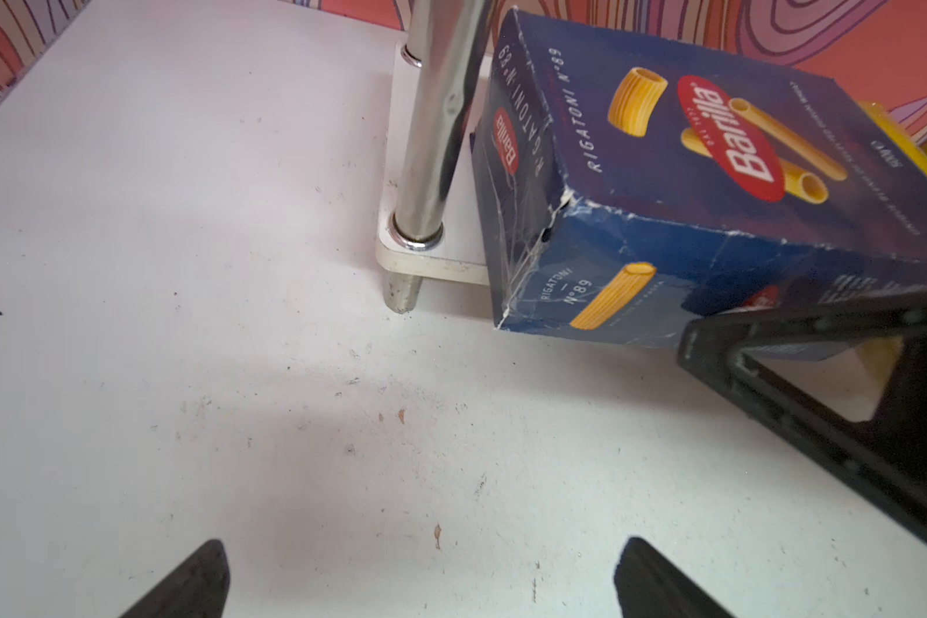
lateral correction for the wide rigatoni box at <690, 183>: Right
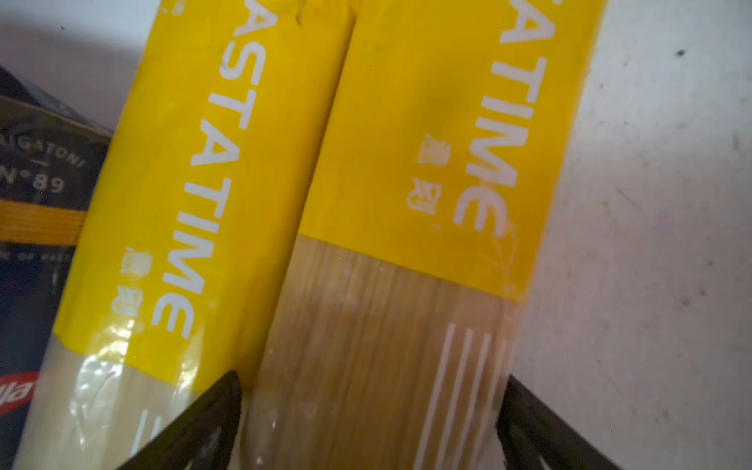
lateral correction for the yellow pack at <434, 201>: Right
